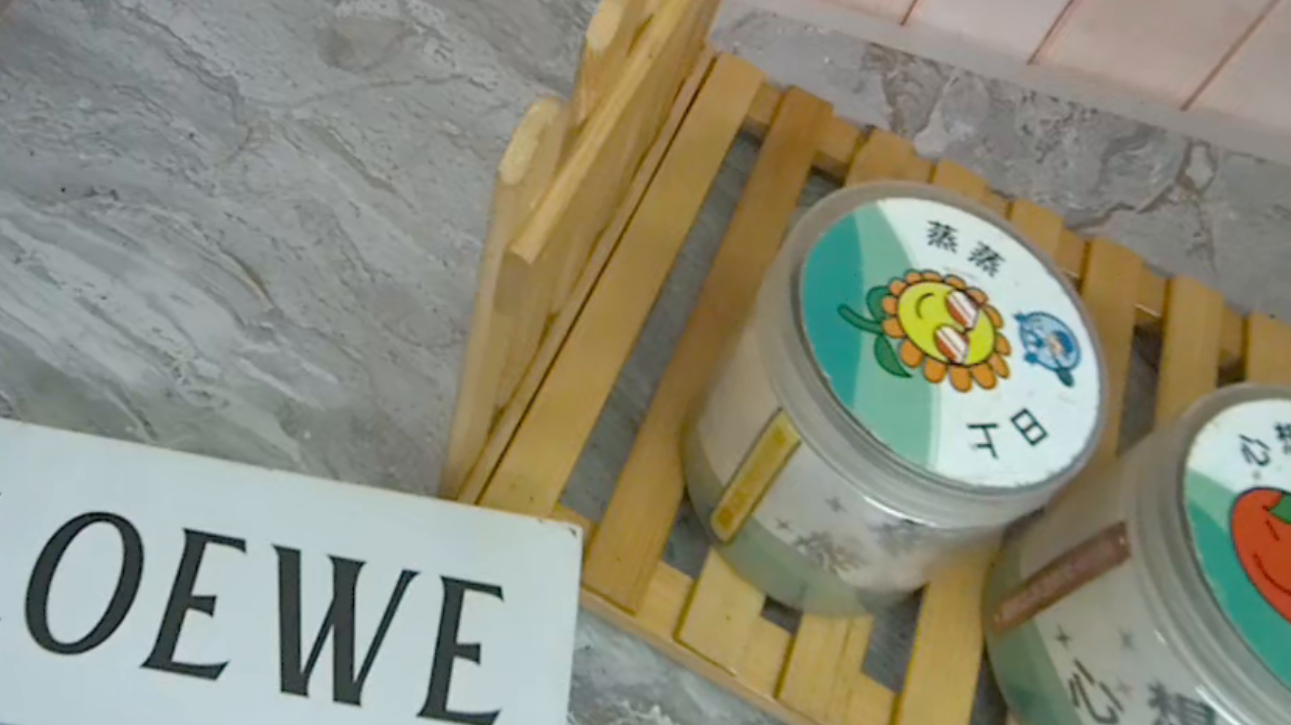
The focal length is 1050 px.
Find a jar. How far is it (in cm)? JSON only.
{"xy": [900, 418], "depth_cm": 23.3}
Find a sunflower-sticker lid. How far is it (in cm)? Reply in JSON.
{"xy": [951, 340], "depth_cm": 24.5}
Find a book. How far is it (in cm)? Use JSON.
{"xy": [278, 657], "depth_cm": 24.9}
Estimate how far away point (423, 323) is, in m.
0.353
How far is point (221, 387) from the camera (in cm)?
33.0
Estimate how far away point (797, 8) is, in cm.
46.5
